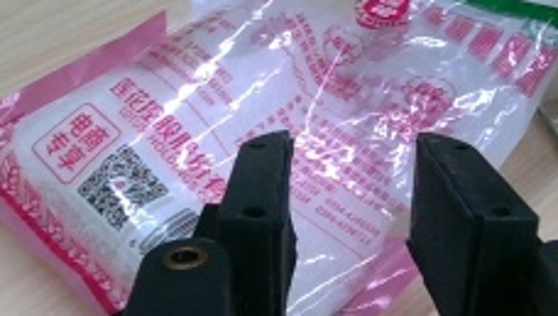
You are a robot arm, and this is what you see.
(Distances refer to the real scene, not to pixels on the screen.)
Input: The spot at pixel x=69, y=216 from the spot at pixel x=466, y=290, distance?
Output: roughly 12.9 cm
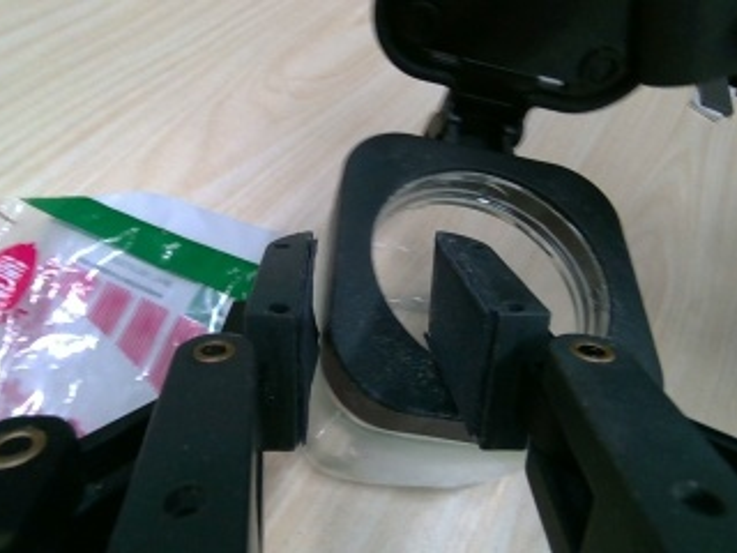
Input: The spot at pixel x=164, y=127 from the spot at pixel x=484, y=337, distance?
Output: roughly 19.5 cm
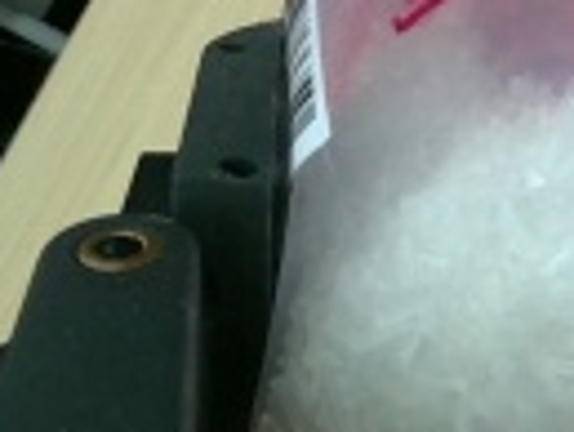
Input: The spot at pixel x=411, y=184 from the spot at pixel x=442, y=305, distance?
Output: roughly 1.1 cm
